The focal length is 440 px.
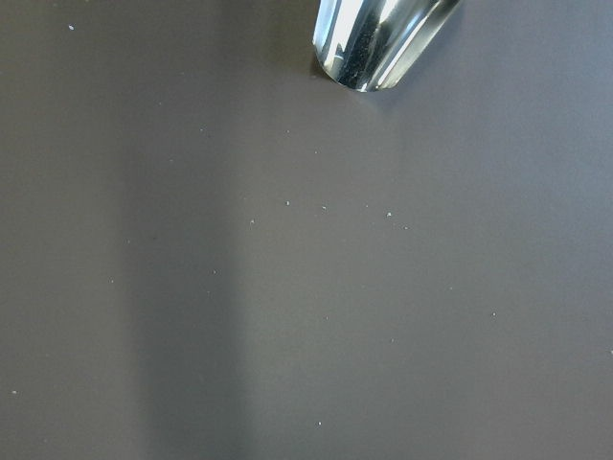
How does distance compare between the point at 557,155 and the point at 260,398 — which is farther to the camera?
the point at 260,398

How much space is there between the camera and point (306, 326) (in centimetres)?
36.7

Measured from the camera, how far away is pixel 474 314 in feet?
1.208

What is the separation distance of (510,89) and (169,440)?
0.402m

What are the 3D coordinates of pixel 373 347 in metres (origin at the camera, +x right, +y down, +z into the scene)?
(0.056, 0.100, 0.371)

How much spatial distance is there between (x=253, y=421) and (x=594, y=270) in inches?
12.31

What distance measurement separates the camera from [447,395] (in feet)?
1.246

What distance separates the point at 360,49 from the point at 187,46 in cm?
12.8

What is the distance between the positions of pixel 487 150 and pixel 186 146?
0.234m

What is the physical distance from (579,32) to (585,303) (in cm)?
21.6

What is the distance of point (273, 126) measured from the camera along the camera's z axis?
339mm

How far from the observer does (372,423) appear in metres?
0.382

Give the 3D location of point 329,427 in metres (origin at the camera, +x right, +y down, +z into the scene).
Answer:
(0.019, 0.173, 0.382)

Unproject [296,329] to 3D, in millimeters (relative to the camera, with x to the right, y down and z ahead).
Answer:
(-9, 84, 367)

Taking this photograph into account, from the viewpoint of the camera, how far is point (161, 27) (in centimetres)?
32.5

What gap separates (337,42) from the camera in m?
0.314

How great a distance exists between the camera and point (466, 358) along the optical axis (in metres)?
0.374

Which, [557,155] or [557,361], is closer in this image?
[557,155]

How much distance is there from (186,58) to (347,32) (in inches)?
4.74

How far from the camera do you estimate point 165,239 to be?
35.2 centimetres

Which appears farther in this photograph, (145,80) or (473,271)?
(473,271)
